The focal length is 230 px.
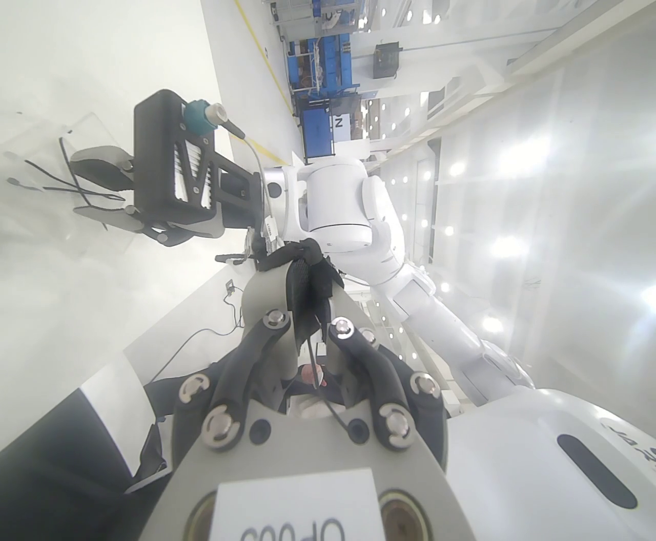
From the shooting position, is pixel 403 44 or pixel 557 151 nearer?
pixel 557 151

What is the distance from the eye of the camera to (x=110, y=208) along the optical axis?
256 millimetres

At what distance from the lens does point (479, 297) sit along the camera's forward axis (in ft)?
16.557

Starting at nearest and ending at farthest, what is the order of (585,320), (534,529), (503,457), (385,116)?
(534,529), (503,457), (585,320), (385,116)

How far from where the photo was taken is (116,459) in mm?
530

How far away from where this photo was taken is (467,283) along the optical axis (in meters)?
5.237

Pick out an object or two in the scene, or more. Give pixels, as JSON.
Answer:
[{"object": "single zip tie", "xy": [314, 366]}]

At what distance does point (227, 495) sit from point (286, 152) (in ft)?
16.373

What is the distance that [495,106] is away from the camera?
14.583 ft

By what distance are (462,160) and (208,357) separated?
6084mm

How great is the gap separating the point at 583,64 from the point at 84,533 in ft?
20.498

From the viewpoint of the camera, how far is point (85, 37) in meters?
0.243

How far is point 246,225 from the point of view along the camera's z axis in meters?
0.233

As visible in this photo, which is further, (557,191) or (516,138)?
(516,138)

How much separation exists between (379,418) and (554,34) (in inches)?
242.05

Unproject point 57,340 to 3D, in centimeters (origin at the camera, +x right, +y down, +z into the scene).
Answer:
(-22.5, 6.3, 19.9)

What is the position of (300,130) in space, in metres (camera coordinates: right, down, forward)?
(-0.382, -3.425, 5.653)

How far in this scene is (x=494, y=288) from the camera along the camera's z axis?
4.776 m
